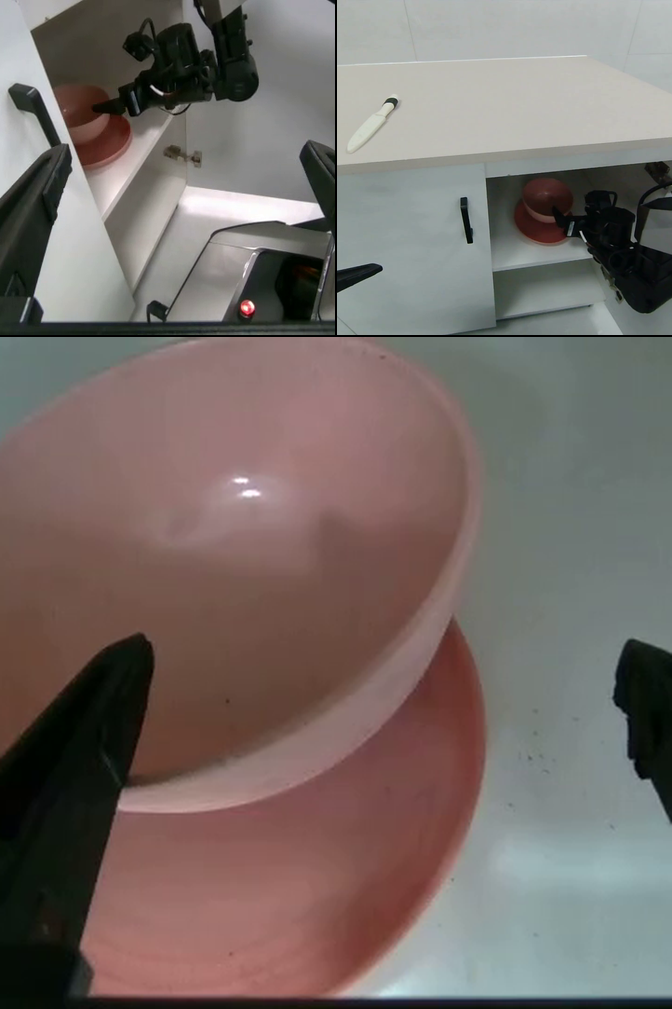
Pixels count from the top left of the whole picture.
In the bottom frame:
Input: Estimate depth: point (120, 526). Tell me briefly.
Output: Looking through the camera, point (120, 526) is about 7.2 in away.
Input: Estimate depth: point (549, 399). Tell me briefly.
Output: Looking through the camera, point (549, 399) is about 8.6 in away.
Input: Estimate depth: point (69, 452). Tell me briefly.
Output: Looking through the camera, point (69, 452) is about 6.8 in away.
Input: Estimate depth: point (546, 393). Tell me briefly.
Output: Looking through the camera, point (546, 393) is about 8.6 in away.
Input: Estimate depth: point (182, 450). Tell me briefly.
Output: Looking through the camera, point (182, 450) is about 7.1 in away.
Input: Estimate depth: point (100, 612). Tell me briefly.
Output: Looking through the camera, point (100, 612) is about 7.0 in away.
